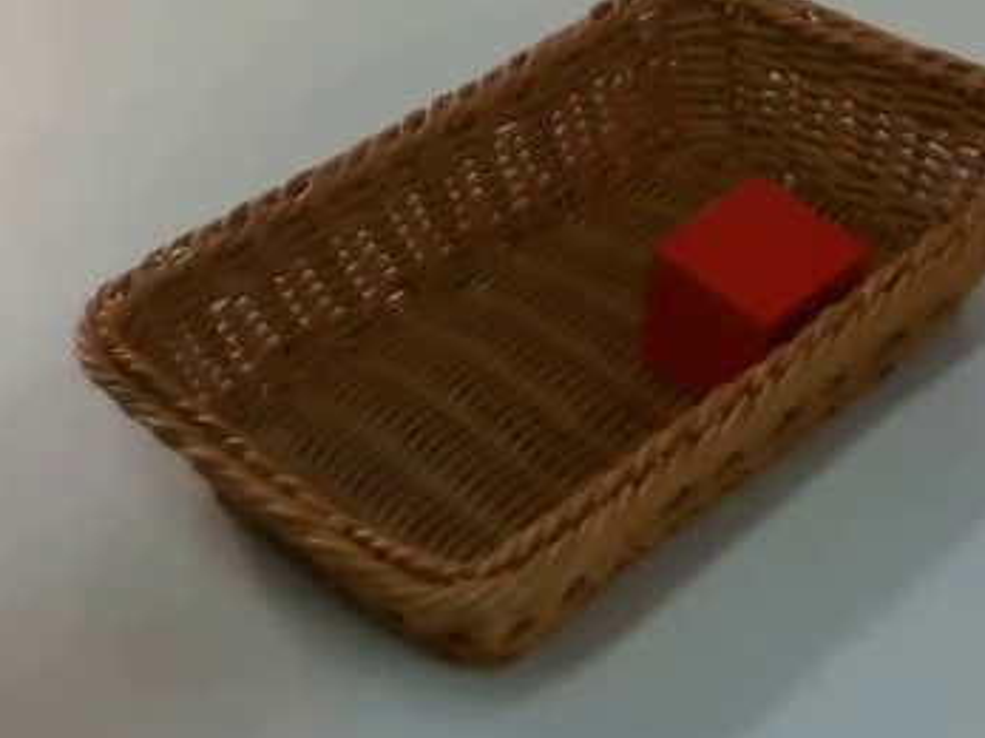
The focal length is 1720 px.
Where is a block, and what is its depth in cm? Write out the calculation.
Position in the image: (742, 273)
Opposite edges: (643, 352), (818, 217)
Size in the image = √((818 - 643)² + (352 - 217)²) = 221 px
Actual size ≈ 6.8 cm
Depth = focal length · actual size / size in the image = 1720 · 6.8 / 221 = 52.9 cm
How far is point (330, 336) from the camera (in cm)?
58.5
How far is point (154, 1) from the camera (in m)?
0.775
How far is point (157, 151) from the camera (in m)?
0.693
